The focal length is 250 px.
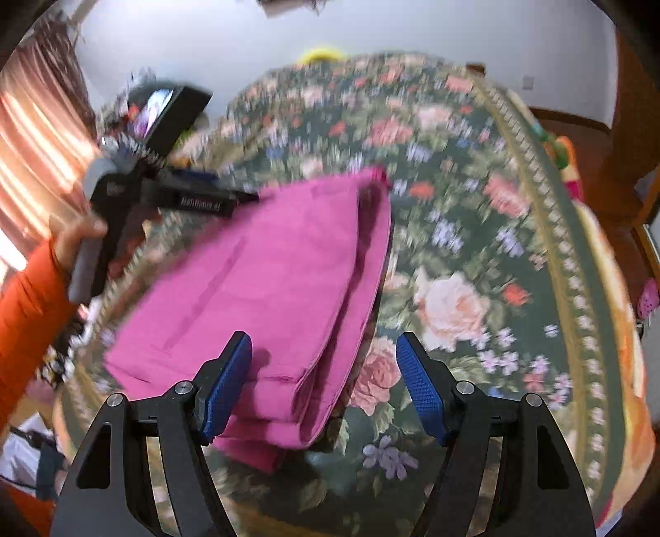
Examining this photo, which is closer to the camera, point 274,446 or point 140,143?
point 274,446

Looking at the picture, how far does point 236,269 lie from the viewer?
0.602 ft

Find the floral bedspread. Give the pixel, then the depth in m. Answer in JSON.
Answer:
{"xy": [474, 247], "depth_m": 0.175}

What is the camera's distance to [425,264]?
0.570ft

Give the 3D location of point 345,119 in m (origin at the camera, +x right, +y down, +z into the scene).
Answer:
(0.033, -0.219, 0.316)

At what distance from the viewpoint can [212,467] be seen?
10.1 cm

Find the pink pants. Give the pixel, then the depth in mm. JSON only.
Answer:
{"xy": [264, 289], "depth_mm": 161}

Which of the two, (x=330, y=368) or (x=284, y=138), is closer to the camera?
(x=330, y=368)

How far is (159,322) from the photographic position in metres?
0.151

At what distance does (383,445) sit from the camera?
0.351ft

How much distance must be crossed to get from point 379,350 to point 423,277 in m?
0.061

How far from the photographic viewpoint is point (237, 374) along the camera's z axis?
3.61 inches

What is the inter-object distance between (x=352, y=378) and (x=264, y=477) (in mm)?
75

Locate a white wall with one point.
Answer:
(371, 29)

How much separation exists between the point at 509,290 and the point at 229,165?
0.360 meters

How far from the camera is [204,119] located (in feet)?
4.739

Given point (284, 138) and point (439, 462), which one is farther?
point (284, 138)

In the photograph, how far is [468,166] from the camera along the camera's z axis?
0.225m

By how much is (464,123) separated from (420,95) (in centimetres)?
10.9

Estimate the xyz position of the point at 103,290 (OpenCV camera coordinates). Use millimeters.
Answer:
(-206, 16, 174)
